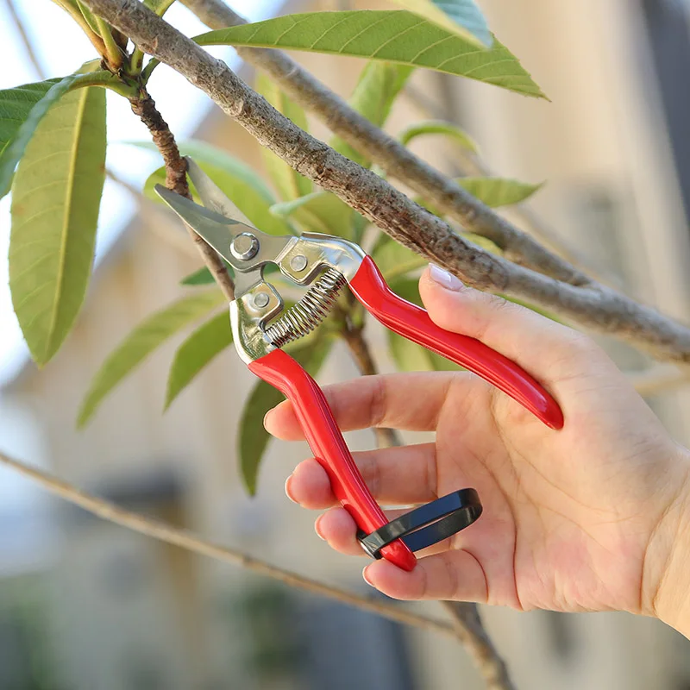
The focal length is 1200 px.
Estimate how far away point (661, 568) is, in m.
0.45
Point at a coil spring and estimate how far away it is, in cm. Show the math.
Position in the image: (307, 310)
Edge pixels: (272, 344), (341, 275)
Apparent span = sqrt((341 - 272)^2 + (344 - 275)^2) = 98 px
Physical span ≈ 3.7 cm
Distance = focal length * physical span / apparent span = 1200 * 3.7 / 98 = 45.3 cm
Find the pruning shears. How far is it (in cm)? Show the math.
Position in the image: (304, 317)
Edge pixels: (187, 159), (473, 521)
Apparent span = sqrt((473 - 187)^2 + (521 - 159)^2) = 461 px
Physical span ≈ 17.4 cm
Distance = focal length * physical span / apparent span = 1200 * 17.4 / 461 = 45.3 cm
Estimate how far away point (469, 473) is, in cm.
49.3
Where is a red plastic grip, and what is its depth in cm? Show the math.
Position in the image: (329, 447)
Edge pixels: (270, 352), (404, 569)
Apparent span = sqrt((404 - 270)^2 + (569 - 352)^2) = 255 px
Physical span ≈ 9.6 cm
Distance = focal length * physical span / apparent span = 1200 * 9.6 / 255 = 45.2 cm
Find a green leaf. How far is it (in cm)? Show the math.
Position in the image: (383, 43)
Edge pixels: (197, 38), (538, 87)
Apparent span = sqrt((538 - 197)^2 + (87 - 38)^2) = 345 px
Physical span ≈ 11.6 cm
Distance = focal length * physical span / apparent span = 1200 * 11.6 / 345 = 40.3 cm
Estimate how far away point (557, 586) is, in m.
0.46
